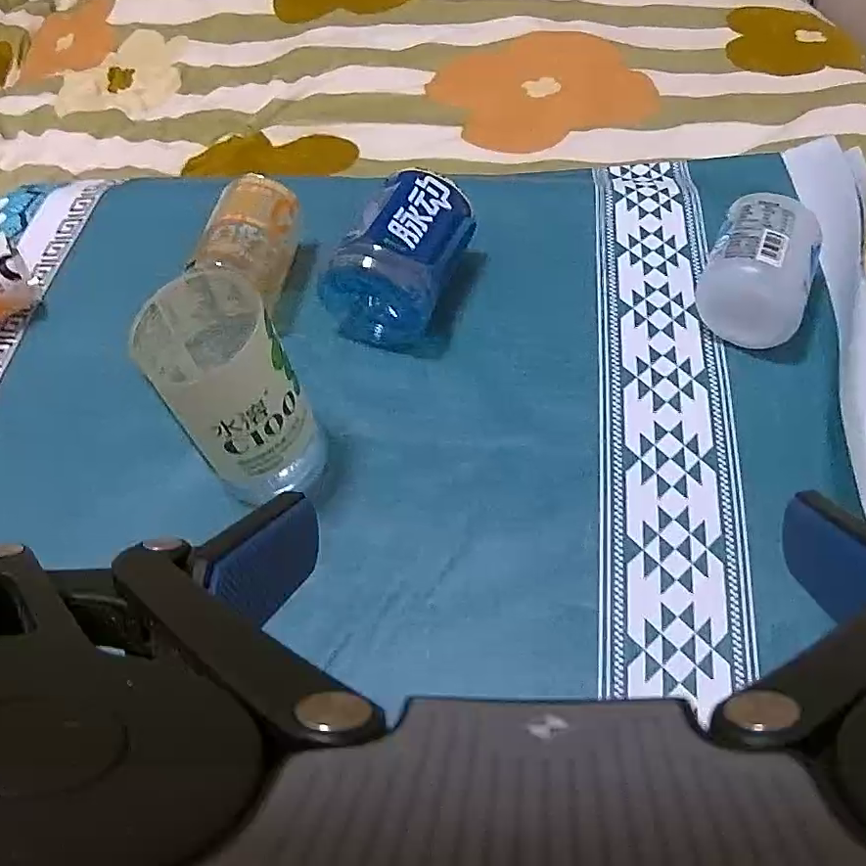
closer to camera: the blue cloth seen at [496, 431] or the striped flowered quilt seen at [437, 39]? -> the blue cloth
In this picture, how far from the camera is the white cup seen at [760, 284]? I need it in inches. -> about 14.4 inches
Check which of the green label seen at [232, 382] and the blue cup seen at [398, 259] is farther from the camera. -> the blue cup
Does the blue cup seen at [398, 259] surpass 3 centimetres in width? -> yep
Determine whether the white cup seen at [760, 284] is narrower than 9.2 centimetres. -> yep
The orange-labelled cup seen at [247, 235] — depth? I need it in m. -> about 0.389 metres
